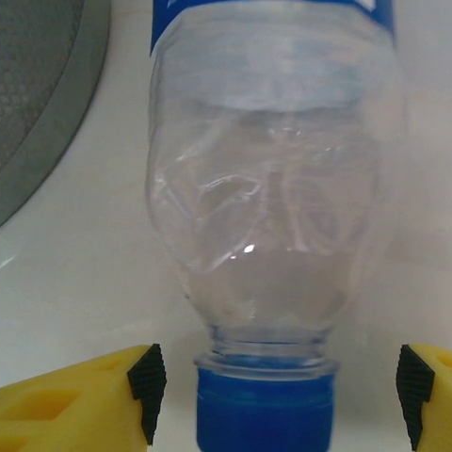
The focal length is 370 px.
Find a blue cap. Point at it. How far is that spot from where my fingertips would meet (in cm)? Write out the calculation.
Where the fingertips would meet: at (278, 363), depth ≈ 9.4 cm
Blue cap: at (246, 414), depth ≈ 7.0 cm
Ahead = object depth - fingertip depth = 7.0 - 9.4 = -2.4 cm
Right of the fingertips ≈ -0.7 cm
Down from the fingertips ≈ 0.1 cm
Total distance = √(ahead² + right² + down²) = √((-2.4)² + (-0.7)² + 0.1²) = 2.5 cm
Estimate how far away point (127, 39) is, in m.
0.14
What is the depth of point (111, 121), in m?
0.14
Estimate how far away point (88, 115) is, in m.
0.14
